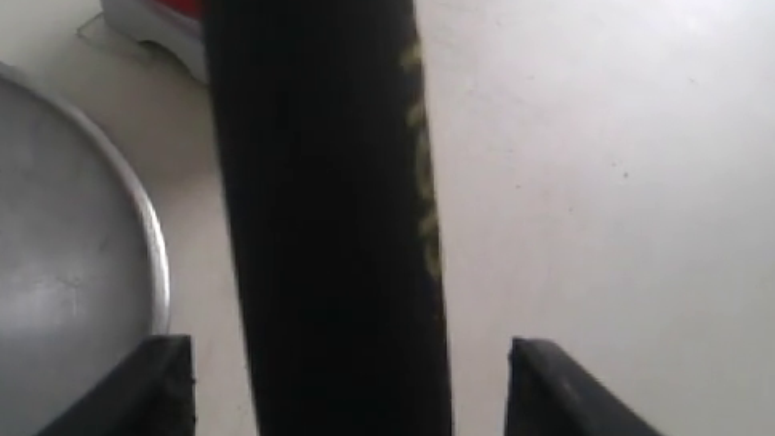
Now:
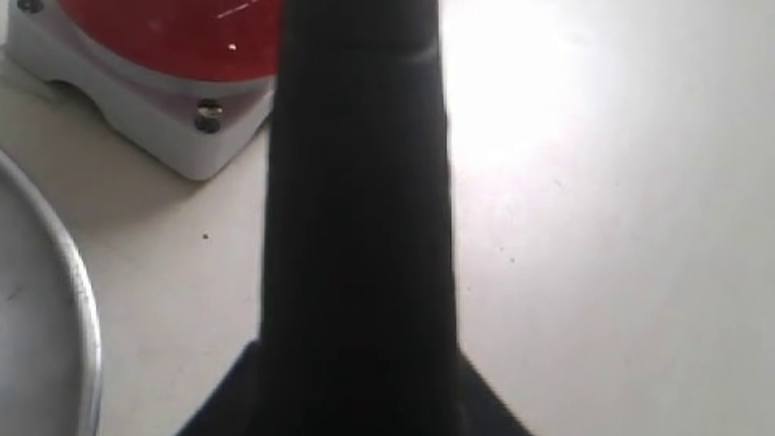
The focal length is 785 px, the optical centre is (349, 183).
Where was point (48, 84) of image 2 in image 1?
[141, 44]
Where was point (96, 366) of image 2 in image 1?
[164, 310]
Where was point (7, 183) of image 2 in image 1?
[91, 146]
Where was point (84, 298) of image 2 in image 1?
[155, 248]
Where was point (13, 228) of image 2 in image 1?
[99, 186]
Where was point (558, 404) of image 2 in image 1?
[668, 330]
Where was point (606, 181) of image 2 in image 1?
[758, 73]
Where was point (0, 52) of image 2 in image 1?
[99, 19]
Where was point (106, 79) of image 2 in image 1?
[179, 35]
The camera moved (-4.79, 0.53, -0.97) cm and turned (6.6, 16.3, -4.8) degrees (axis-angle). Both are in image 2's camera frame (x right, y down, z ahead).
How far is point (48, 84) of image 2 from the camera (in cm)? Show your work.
Match in image 1: (141, 44)
Lens distortion: small
With the camera's turn undone = (141, 44) rotated by (-6.6, -16.3, 4.8) degrees = (-109, 96)
Shift in x = -109 − 48 = -157 px
Pixels from centre = -109 − 349 = -458 px
Depth = (focal length × move right − pixels from centre × move ahead) / shift = (785 × (-4.79) − (-458) × (-0.97)) / (-157) = (-3760.15 − 444.26) / (-157) = -4204.41 / (-157) = 26.8 cm
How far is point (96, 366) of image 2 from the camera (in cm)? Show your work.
Match in image 1: (164, 310)
Lens distortion: small
With the camera's turn undone = (164, 310) rotated by (-6.6, -16.3, 4.8) degrees = (-122, 398)
Shift in x = -122 − 96 = -218 px
Pixels from centre = -122 − 349 = -471 px
Depth = (focal length × move right − pixels from centre × move ahead) / shift = (785 × (-4.79) − (-471) × (-0.97)) / (-218) = (-3760.15 − 456.87) / (-218) = -4217.02 / (-218) = 19.3 cm
